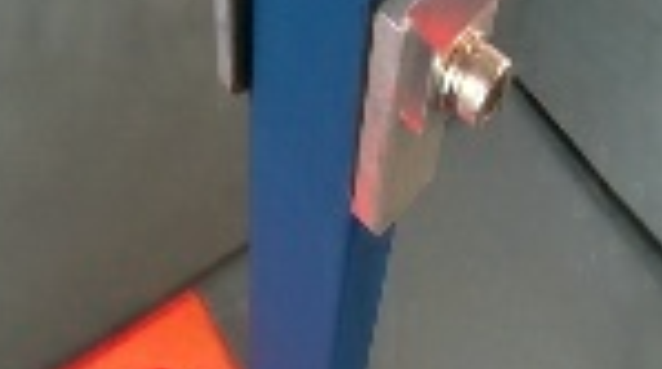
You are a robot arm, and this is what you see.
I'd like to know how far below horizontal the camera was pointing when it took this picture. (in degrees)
48
